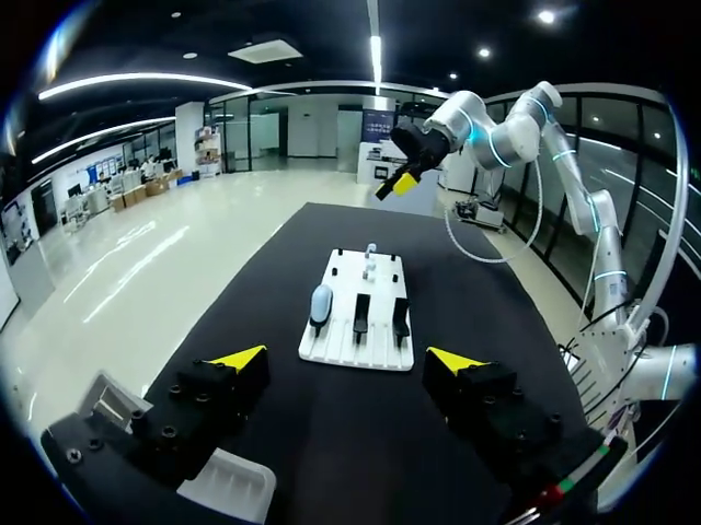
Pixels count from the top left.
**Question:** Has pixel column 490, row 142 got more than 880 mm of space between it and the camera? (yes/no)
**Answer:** no

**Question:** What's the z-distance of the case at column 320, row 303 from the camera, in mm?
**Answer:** 310

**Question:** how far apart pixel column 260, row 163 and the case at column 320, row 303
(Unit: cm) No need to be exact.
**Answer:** 566

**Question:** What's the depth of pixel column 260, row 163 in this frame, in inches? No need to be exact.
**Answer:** 191

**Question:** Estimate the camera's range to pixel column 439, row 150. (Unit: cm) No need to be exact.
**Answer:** 39

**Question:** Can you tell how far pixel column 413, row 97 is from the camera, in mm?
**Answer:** 3949

